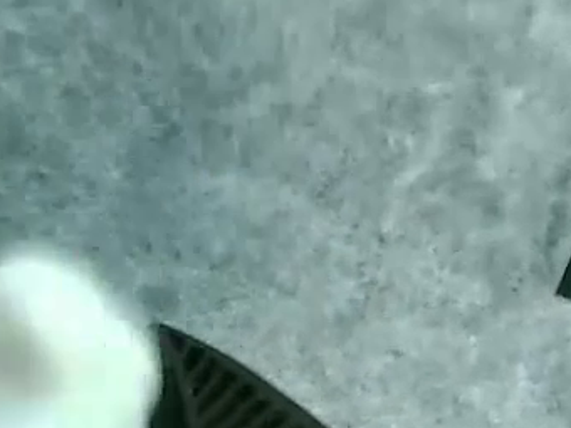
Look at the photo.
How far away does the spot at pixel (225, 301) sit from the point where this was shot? I'd estimate 146 mm.
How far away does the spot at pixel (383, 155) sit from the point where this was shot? I'd estimate 152 mm.
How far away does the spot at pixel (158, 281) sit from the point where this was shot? I'd estimate 145 mm.
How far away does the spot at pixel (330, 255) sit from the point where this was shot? I'd estimate 150 mm.
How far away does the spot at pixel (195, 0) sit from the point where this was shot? I'd estimate 147 mm.
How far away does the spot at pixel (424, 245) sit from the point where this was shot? I'd estimate 153 mm.
